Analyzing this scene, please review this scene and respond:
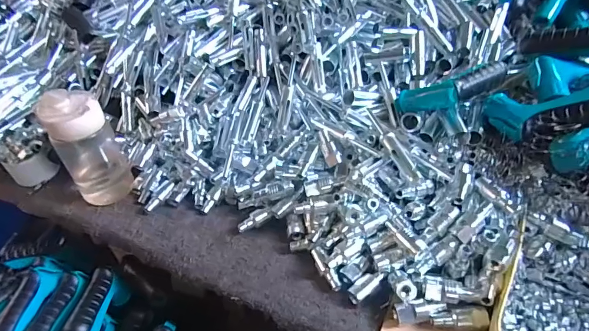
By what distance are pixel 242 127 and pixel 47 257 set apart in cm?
40.7

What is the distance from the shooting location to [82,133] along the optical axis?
0.452 m

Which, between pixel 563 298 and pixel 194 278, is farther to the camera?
pixel 194 278

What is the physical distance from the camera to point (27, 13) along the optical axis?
794 millimetres

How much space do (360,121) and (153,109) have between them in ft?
1.015

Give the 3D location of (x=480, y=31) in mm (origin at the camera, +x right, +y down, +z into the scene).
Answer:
(303, -218, 601)

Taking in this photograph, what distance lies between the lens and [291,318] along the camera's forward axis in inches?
15.40

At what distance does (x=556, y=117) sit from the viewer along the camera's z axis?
1.315ft

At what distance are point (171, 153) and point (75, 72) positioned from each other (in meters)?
0.313

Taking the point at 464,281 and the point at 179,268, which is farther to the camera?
the point at 179,268

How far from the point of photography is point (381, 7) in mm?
618

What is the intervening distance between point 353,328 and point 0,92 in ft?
2.473

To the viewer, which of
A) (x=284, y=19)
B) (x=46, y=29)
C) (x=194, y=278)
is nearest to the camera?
(x=194, y=278)

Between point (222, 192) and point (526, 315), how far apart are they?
14.51 inches

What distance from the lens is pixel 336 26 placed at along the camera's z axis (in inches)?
23.12

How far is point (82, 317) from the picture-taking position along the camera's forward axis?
1.543 ft

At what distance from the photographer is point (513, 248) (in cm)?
36.5

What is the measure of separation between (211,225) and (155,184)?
10.9cm

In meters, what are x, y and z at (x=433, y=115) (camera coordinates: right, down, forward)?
(0.191, -0.069, 0.507)

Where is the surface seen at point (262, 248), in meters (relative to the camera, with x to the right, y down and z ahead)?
(-0.039, 0.103, 0.456)

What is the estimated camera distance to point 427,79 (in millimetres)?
588

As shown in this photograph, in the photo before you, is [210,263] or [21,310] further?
[21,310]

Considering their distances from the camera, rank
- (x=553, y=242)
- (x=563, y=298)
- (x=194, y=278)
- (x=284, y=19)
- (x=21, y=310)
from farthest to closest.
(x=284, y=19) → (x=21, y=310) → (x=194, y=278) → (x=553, y=242) → (x=563, y=298)
